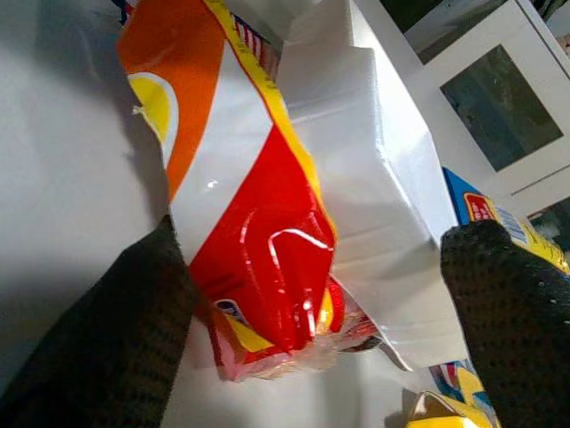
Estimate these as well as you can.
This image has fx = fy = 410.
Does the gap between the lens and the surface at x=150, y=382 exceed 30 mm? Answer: Yes.
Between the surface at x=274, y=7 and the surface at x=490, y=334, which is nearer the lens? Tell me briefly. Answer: It's the surface at x=490, y=334.
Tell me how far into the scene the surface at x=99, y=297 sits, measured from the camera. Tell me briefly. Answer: Somewhere near 66 mm.
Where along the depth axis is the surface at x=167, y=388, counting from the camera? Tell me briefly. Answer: It's about 72 mm away.
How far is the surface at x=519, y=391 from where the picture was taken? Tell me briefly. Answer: Looks like 67 mm.
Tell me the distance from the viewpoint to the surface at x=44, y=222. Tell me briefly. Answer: I'd estimate 83 mm.
